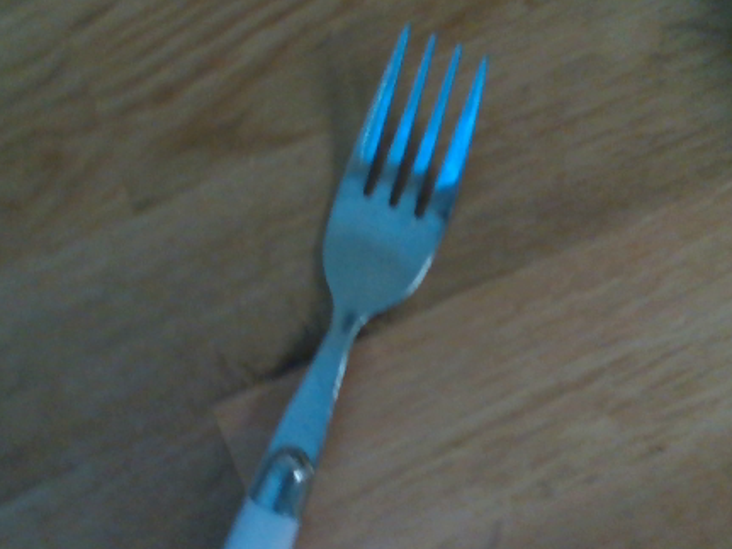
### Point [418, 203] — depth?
24.8 centimeters.

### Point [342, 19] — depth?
25.5 centimeters.

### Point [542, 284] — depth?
24.5 centimeters.

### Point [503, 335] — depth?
24.5 centimeters.

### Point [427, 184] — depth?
24.9 centimeters.

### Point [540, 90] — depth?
24.9 centimeters.

